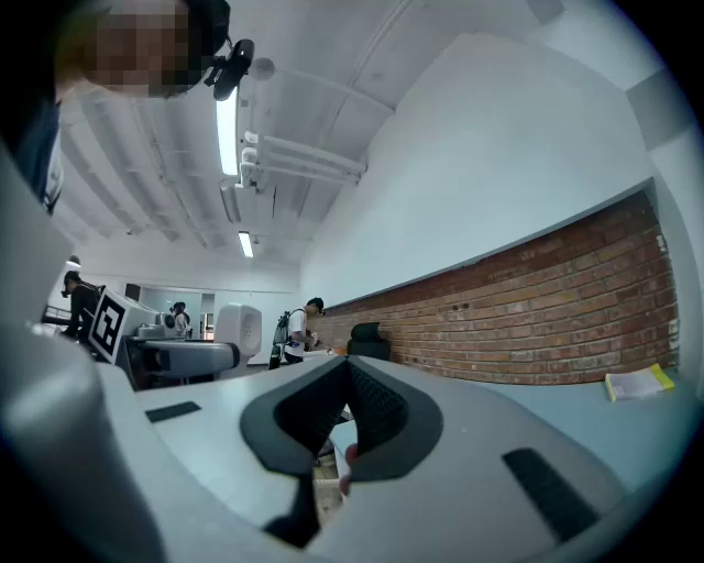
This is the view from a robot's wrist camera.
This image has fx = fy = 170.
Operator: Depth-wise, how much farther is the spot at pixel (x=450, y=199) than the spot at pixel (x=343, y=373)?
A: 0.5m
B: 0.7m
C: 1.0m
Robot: B
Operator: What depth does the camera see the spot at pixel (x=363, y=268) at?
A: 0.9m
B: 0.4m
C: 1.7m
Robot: C
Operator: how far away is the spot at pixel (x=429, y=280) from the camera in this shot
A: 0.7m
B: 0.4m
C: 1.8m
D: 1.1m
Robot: D
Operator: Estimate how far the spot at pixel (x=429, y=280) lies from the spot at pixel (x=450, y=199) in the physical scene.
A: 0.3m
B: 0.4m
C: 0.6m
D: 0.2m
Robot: C
